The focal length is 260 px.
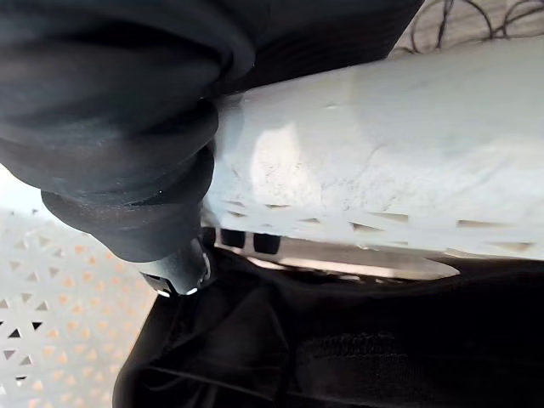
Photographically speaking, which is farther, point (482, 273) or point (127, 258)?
point (482, 273)

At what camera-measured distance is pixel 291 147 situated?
67 mm

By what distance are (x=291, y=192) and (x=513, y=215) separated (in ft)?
0.175

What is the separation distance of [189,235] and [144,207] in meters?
0.017

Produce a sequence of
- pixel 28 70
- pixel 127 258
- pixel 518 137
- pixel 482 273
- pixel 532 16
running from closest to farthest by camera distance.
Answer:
pixel 28 70 → pixel 518 137 → pixel 127 258 → pixel 482 273 → pixel 532 16

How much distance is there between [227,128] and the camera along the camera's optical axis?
71 millimetres

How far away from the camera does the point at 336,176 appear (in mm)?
66

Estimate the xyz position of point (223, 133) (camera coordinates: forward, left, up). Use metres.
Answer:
(0.072, 0.011, 0.022)

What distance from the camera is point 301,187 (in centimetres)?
7.0

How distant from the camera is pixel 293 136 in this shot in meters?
0.065

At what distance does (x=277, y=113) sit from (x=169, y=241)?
0.047 metres

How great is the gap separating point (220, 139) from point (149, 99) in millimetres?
32

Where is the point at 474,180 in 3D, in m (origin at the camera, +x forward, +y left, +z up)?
(0.057, -0.047, 0.007)

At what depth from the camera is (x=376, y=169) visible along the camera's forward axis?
61mm

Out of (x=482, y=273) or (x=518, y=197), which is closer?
(x=518, y=197)

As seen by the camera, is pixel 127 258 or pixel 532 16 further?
pixel 532 16

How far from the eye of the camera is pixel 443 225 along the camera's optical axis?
68 millimetres

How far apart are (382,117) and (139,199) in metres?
0.056

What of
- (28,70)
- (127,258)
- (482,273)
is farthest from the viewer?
(482,273)

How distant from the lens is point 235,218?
0.093 m

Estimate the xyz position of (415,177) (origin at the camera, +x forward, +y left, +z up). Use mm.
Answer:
(60, -35, 9)

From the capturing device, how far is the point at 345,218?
7.3cm
